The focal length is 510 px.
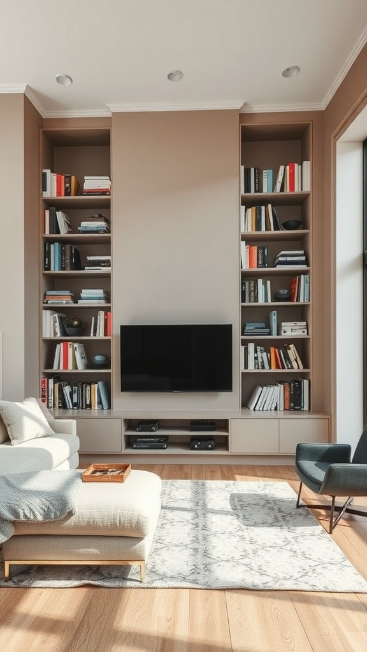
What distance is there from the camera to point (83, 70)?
429 cm

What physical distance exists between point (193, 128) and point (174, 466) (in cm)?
326

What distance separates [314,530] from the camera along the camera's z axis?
311 cm

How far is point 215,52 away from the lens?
13.2 feet

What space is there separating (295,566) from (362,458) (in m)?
1.11

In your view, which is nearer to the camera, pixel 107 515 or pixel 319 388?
pixel 107 515

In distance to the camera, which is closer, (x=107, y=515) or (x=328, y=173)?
(x=107, y=515)

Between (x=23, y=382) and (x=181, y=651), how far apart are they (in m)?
3.10

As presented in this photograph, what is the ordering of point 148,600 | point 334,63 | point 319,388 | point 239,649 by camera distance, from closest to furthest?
point 239,649 < point 148,600 < point 334,63 < point 319,388

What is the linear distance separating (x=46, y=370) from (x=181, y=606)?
326 centimetres

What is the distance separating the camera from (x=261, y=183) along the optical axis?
5051mm

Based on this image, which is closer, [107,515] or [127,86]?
[107,515]

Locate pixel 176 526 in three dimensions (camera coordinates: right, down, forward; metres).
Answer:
(-0.05, 1.24, 3.15)

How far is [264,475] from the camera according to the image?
4.39 meters

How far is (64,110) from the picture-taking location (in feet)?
16.6

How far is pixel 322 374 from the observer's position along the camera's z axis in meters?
4.95

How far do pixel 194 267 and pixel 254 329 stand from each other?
2.81 ft

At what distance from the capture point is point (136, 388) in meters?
4.89

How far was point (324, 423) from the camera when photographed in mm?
4664

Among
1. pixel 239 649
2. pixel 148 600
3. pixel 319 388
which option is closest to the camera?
pixel 239 649

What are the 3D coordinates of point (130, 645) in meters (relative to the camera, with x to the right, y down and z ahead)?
(-0.20, 1.22, 1.93)

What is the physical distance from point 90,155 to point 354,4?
306cm

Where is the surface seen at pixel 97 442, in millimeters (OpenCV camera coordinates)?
(-805, 1084, 4730)
